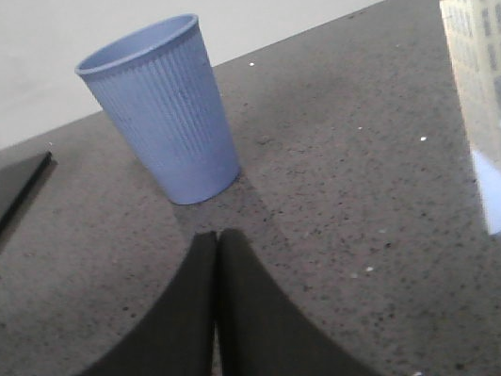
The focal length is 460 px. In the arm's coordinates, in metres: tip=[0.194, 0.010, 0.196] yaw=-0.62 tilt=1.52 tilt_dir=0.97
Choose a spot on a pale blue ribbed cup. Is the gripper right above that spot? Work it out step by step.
Pale blue ribbed cup: pixel (162, 112)
Spot straight below the gripper: below the image
Offset right in the image ≈ -0.036 m
Offset up in the image ≈ 0.157 m
Image right, in the arm's axes = (cos(yaw), sin(yaw)) = (cos(-0.62), sin(-0.62)) = (0.814, -0.581)
Image up, in the arm's axes = (-sin(yaw), cos(yaw)) = (0.581, 0.814)
Move = offset right · image right + offset up · image up = -0.036 · (0.814, -0.581) + 0.157 · (0.581, 0.814) = (0.062, 0.149) m
Target = tip + move = (0.194, 0.010) + (0.062, 0.149) = (0.256, 0.159) m
Length of the move = √(0.062² + 0.149²) = 0.161 m
Lined up (within 0.02 m)? 0.161 ≥ 0.02, so no
